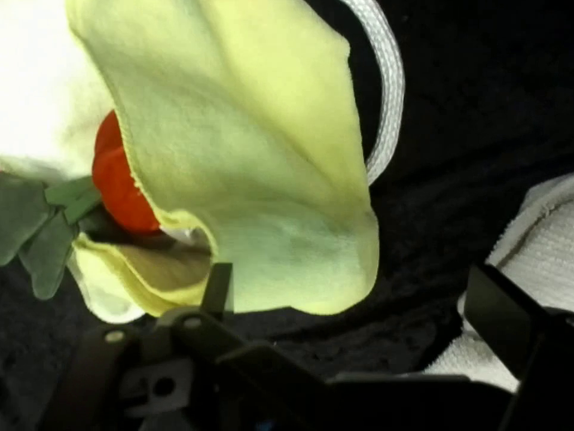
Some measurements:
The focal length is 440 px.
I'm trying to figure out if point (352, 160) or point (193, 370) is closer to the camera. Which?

Point (193, 370) is closer.

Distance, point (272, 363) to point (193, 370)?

Roughly 27 mm in a straight line.

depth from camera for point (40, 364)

It's 414 mm away.

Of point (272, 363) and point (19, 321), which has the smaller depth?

point (272, 363)

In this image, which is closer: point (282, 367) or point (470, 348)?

Closer: point (282, 367)

